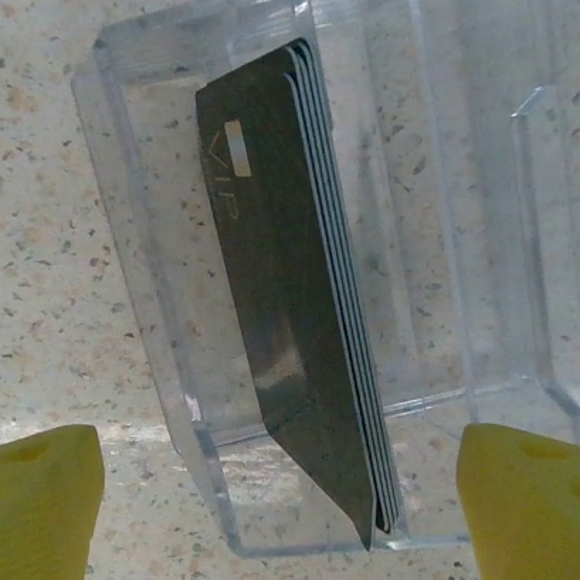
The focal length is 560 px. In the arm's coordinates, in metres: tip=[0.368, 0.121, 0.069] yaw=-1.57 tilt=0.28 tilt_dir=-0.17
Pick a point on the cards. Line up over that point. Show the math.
Cards: at (291, 282)
Going straight down, the gripper lands at: (273, 391)
Gap right in the image: about 0.004 m
Gap up in the image: about 0.025 m
Image right, in the arm's axes = (cos(yaw), sin(yaw)) = (cos(-1.57), sin(-1.57)) = (0.001, -1.000)
Image up, in the arm's axes = (-sin(yaw), cos(yaw)) = (1.000, 0.001)
Move = gap right * image right + gap up * image up = 0.004 * (0.001, -1.000) + 0.025 * (1.000, 0.001) = (0.025, -0.004) m
Target = tip + move = (0.368, 0.121) + (0.025, -0.004) = (0.393, 0.117) m
Length of the move = sqrt(0.025^2 + (-0.004)^2) = 0.025 m
Lined up before the move (within 0.02 m)? 0.025 >= 0.02, so no
